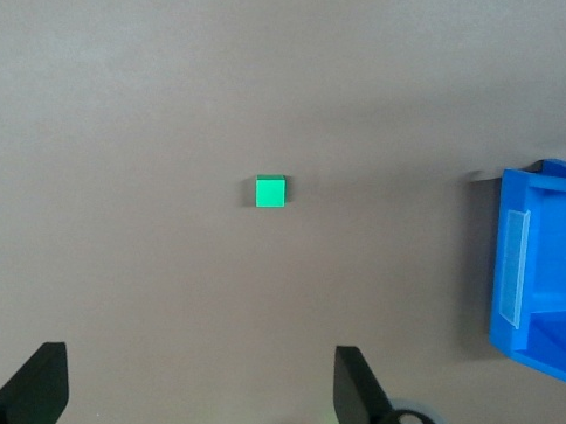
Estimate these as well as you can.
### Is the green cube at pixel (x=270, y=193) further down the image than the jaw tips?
no

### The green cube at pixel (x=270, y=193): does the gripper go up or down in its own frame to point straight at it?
up

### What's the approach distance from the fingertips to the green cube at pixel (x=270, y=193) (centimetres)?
41.2 centimetres

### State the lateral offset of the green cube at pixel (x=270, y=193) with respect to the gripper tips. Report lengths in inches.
2.4 inches to the right

